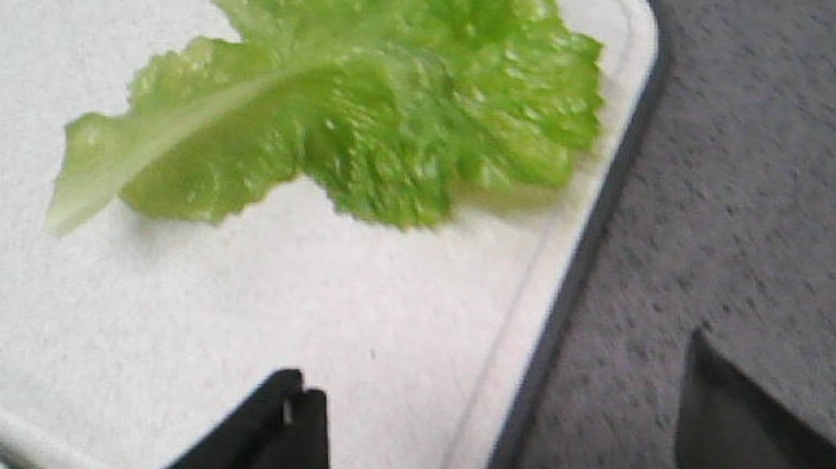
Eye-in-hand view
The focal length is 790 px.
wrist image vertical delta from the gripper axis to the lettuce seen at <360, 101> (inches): 0.7 up
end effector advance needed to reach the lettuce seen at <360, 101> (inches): 5.2
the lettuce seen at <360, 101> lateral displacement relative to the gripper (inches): 1.6 left
